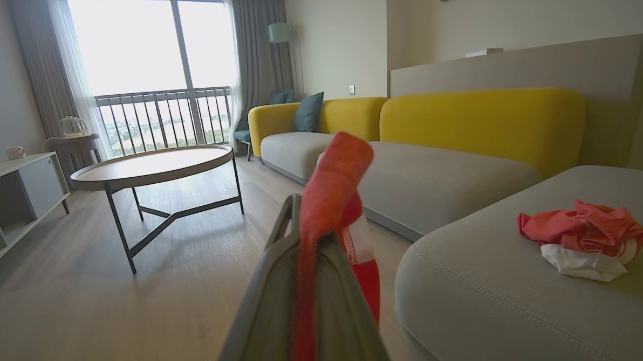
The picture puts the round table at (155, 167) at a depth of 1.18 m.
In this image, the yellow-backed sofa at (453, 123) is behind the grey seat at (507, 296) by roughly 0.99 m.
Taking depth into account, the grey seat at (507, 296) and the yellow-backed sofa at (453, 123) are 1.19 m apart.
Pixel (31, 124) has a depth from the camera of 2.02 m.
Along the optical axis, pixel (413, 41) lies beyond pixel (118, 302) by 1.18 m.
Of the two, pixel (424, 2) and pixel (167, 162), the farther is pixel (424, 2).
